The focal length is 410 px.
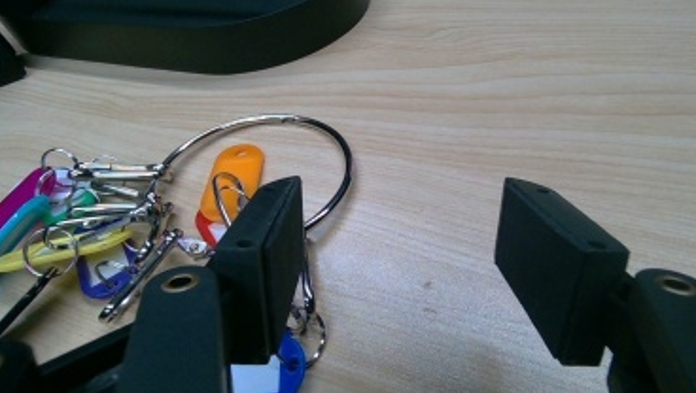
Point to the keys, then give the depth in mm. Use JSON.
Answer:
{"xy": [110, 223], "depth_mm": 162}

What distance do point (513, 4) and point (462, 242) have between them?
0.174 meters

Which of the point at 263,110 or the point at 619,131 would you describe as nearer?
the point at 619,131

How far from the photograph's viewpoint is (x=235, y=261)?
0.235 feet

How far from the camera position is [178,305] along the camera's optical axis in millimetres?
63

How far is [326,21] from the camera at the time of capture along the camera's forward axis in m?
0.234

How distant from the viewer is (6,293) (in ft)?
0.548

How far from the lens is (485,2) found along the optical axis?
0.248 meters

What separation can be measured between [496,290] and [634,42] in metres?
0.161

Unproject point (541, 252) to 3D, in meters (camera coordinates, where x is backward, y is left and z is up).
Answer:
(-0.080, -0.039, -0.011)

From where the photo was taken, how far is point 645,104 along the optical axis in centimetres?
17.1

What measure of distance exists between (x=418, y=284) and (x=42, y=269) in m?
0.133

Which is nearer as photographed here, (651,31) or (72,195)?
(72,195)

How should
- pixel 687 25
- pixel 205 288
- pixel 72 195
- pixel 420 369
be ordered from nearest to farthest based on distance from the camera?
pixel 205 288 → pixel 420 369 → pixel 72 195 → pixel 687 25

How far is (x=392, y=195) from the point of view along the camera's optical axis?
16.4 cm

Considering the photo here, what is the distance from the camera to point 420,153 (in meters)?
0.176

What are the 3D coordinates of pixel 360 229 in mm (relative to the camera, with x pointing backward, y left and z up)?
(-156, -5, -13)

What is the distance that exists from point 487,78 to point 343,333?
0.467 feet
